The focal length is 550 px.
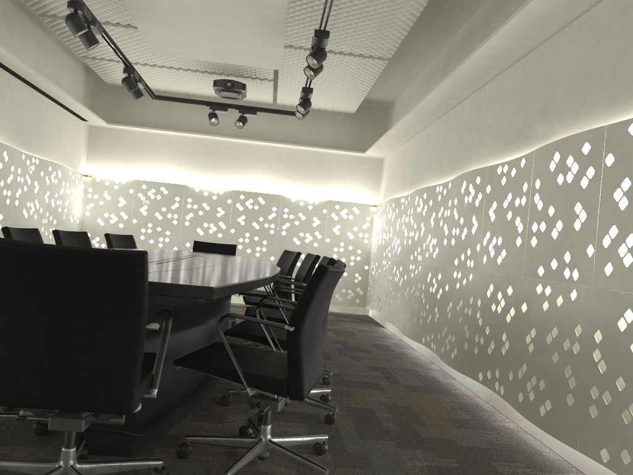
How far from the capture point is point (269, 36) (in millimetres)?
3600

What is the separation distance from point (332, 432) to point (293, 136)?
5.06 m

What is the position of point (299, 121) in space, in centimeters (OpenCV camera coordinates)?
(-22, -148, 701)

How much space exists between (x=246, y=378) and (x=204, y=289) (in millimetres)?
343

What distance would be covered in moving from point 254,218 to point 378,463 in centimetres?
492

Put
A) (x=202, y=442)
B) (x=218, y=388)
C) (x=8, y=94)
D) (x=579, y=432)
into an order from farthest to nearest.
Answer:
(x=8, y=94) > (x=218, y=388) > (x=579, y=432) > (x=202, y=442)

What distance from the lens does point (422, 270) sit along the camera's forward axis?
4575 mm

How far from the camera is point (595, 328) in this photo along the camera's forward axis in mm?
2127

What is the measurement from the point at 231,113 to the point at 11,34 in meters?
2.74

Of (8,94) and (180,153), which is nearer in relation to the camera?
(8,94)

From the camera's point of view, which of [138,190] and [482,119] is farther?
[138,190]

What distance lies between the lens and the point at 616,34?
231cm

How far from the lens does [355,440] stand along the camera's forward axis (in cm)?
235

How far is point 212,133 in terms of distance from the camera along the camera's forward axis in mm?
6912

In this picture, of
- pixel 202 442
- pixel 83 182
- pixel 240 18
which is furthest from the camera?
pixel 83 182

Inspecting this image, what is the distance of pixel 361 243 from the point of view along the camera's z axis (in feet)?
22.7

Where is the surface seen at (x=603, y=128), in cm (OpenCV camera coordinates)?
(116, -44, 221)

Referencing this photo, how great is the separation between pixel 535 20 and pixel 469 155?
1320 millimetres

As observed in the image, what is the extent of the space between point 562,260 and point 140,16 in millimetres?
2861

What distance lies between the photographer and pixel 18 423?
85.2 inches

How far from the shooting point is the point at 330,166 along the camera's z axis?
7.04m

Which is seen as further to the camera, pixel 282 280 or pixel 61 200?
pixel 61 200

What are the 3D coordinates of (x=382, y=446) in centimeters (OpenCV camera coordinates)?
(28, 88, 231)
